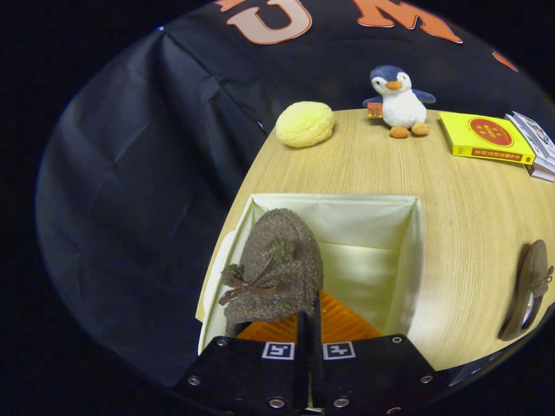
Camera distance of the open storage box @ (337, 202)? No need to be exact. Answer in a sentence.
It's 18 centimeters away.
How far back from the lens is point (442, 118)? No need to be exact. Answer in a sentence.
Its depth is about 29 centimeters.
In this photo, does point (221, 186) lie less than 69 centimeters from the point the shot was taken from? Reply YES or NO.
NO.
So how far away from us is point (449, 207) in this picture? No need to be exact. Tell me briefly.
Close to 24 centimeters.
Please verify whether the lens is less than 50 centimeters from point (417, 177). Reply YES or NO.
YES.
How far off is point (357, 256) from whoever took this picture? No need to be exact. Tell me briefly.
Maybe 25 centimeters.
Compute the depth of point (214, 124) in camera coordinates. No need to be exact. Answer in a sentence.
I'd estimate 76 centimeters.
